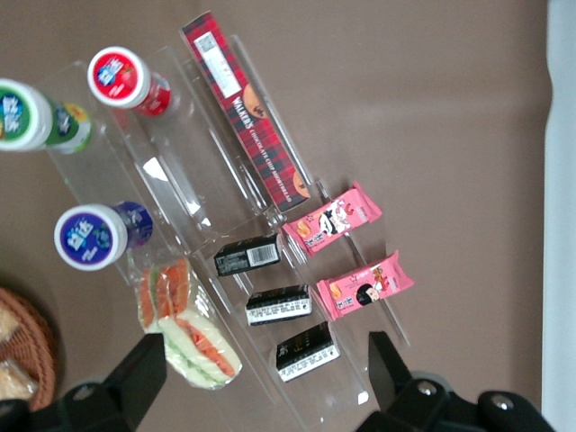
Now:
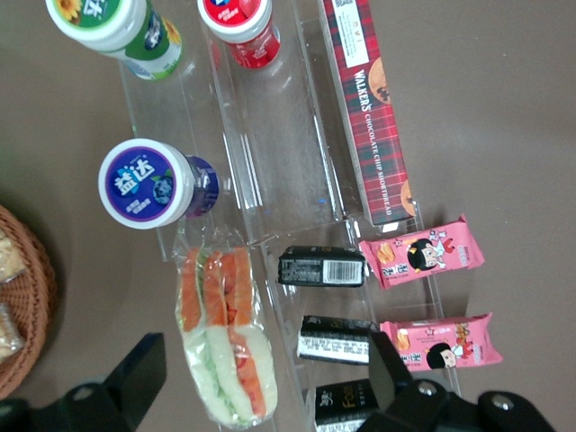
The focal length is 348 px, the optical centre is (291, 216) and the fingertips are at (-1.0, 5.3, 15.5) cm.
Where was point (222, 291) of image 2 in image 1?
[168, 294]
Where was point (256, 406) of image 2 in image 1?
[224, 368]
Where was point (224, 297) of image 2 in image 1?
[170, 298]
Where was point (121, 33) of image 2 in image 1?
[38, 135]
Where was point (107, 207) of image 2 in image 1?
[67, 261]
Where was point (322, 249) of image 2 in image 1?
[245, 242]
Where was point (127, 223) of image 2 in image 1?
[85, 268]
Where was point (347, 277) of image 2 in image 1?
[267, 257]
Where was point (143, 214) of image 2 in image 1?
[95, 259]
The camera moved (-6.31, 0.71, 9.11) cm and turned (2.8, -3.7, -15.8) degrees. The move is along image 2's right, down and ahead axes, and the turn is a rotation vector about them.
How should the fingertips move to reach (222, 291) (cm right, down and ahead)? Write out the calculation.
Same point in image 1: (168, 294)
Lens distortion: small
Without the rotation = (168, 294) rotated by (-2.8, 3.7, 15.8) degrees = (173, 277)
Parallax in x = 173 − 222 = -49 px
Pixels from centre = 173 − 291 = -118 px
Depth = (focal length × move right − pixels from centre × move ahead) / parallax = (348 × (-6.31) − (-118) × 9.11) / (-49) = (-2195.88 − (-1074.98)) / (-49) = -1120.9 / (-49) = 22.9 cm
Right of the camera = (x − centre x) × depth / focal length = (222 − 291) × 22.9 / 348 = -4.5 cm
Down from the camera = (y − centre y) × depth / focal length = (291 − 216) × 22.9 / 348 = 4.9 cm
From the fingertips = (right, down, depth) − fingertips = (-4.5, 4.9, 22.9) − (-1.0, 5.3, 15.5) = (-3.5, -0.4, 7.4) cm
Between the fingers? no
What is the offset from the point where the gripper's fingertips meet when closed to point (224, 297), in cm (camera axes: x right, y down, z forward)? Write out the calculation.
Same point in image 1: (170, 298)
Lens distortion: small
Without the rotation = (170, 298) rotated by (-2.8, 3.7, 15.8) degrees = (174, 281)
Parallax in x = 174 − 224 = -50 px
Pixels from centre = 174 − 291 = -117 px
Depth = (focal length × move right − pixels from centre × move ahead) / parallax = (348 × (-6.31) − (-117) × 9.11) / (-50) = (-2195.88 − (-1065.87)) / (-50) = -1130.01 / (-50) = 22.6 cm
Right of the camera = (x − centre x) × depth / focal length = (224 − 291) × 22.6 / 348 = -4.4 cm
Down from the camera = (y − centre y) × depth / focal length = (297 − 216) × 22.6 / 348 = 5.3 cm
From the fingertips = (right, down, depth) − fingertips = (-4.4, 5.3, 22.6) − (-1.0, 5.3, 15.5) = (-3.4, 0.0, 7.1) cm
Between the fingers? no
